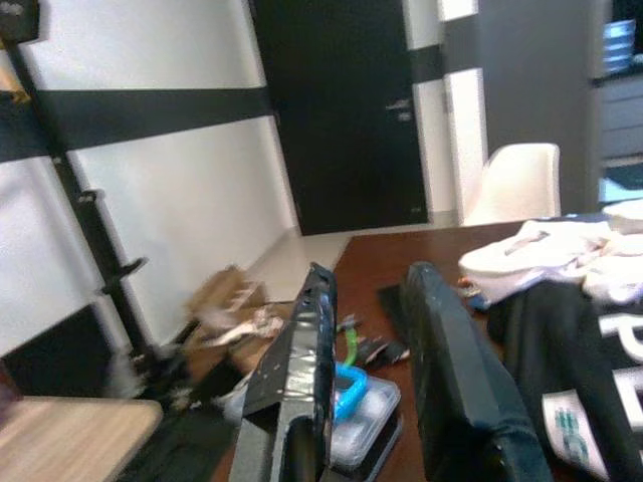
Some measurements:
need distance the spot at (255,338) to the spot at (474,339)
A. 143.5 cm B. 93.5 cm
A

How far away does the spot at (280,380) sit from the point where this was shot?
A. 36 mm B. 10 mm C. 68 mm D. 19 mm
C

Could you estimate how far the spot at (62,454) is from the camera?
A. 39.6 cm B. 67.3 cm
A

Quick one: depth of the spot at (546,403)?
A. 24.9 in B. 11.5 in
B

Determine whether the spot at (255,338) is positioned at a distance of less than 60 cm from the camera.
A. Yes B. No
B

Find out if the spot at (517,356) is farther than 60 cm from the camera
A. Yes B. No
B

